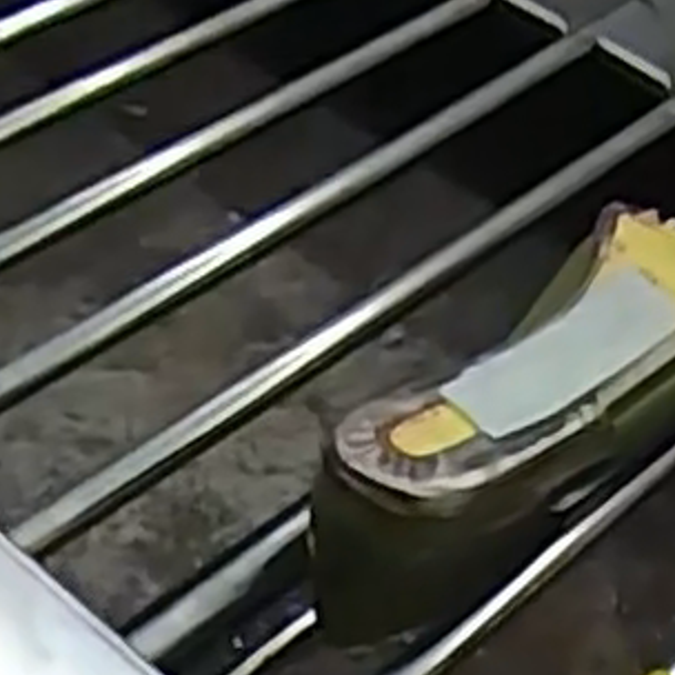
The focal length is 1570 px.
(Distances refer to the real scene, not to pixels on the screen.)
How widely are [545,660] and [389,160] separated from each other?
240 millimetres

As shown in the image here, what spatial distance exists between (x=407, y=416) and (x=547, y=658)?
0.867 feet

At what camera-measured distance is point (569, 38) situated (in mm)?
747

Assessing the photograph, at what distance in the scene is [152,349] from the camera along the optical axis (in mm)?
878

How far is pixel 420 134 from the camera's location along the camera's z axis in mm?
700

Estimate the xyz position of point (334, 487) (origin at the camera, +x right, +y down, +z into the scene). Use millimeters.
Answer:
(-1, 47, 490)

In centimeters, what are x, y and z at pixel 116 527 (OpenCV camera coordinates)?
(-10.3, 9.0, 75.6)

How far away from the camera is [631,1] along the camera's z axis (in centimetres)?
76.8

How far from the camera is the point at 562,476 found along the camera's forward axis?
1.696ft

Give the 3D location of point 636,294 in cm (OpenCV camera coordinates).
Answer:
(10.2, -1.5, 53.3)

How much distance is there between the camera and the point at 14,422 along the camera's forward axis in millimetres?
799

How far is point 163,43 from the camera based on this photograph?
0.75 meters

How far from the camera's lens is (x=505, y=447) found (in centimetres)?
49.4

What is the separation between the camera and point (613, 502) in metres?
0.55

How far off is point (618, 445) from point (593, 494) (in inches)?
0.88
